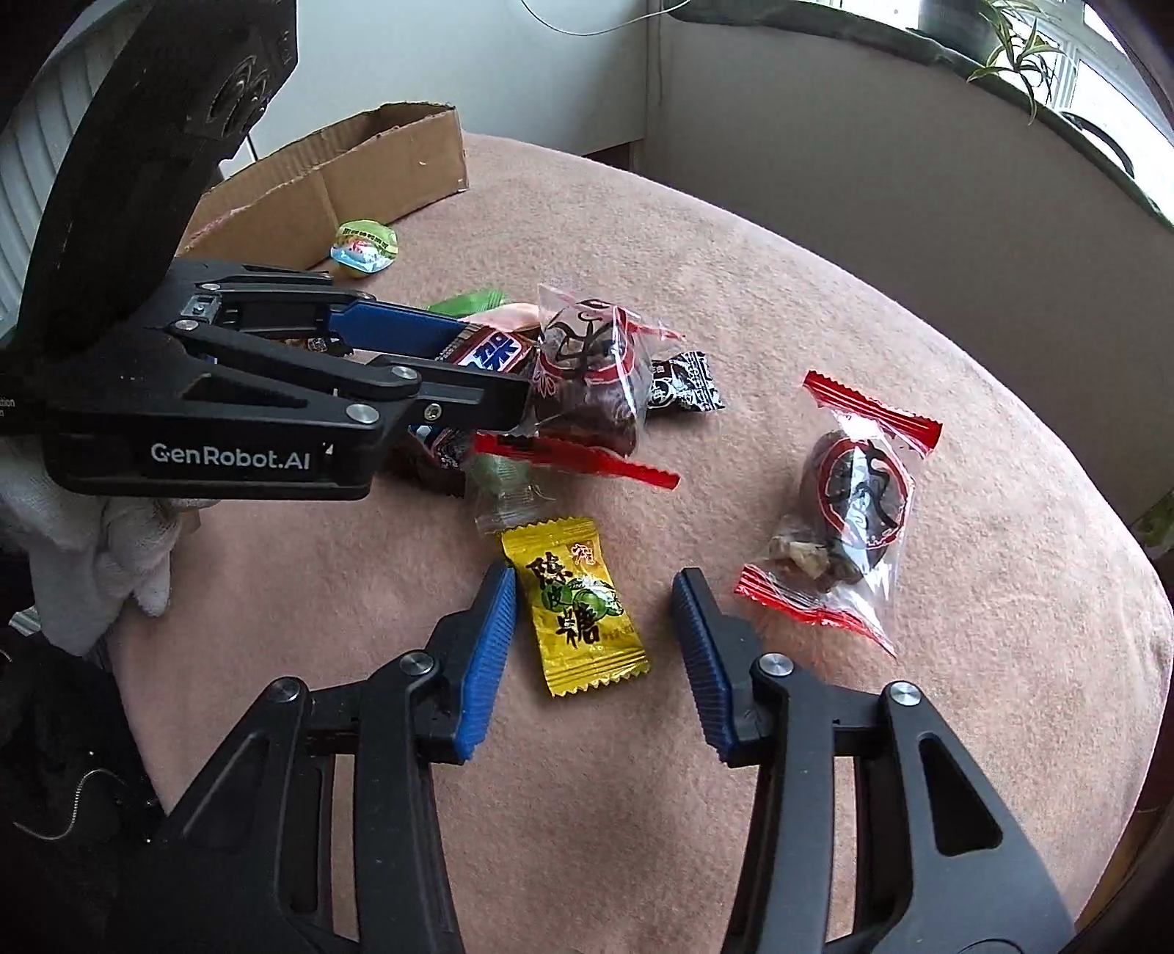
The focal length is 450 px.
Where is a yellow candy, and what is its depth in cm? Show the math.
Pixel: (579, 609)
Edge pixels: (528, 617), (616, 588)
Apparent size = sqrt((616 - 528)^2 + (617 - 588)^2) = 93 px
True size ≈ 2.4 cm
Distance from the camera = focal length * true size / apparent size = 450 * 2.4 / 93 = 11.6 cm
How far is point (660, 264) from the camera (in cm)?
20.2
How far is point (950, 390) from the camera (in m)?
0.159
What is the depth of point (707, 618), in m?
0.092
